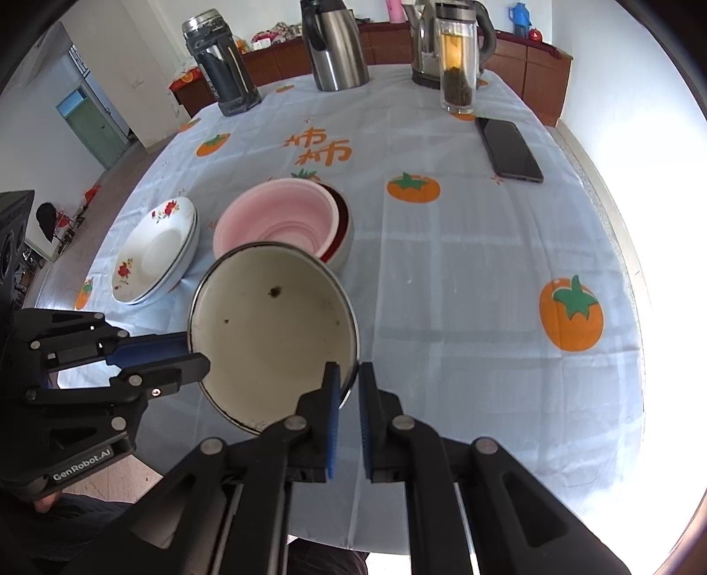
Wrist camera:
Can you tell me whether the spot at pixel <382, 423> or the spot at pixel <504, 207> is closer to the camera? spot at pixel <382, 423>
The spot at pixel <323, 275> is how far from the spot at pixel <213, 190>? Answer in inches. A rough figure will do. Just the number. 14
How far does the spot at pixel <248, 252> lie from the point of view of this shot? Answer in inches. A rough figure will do. Just the number. 6
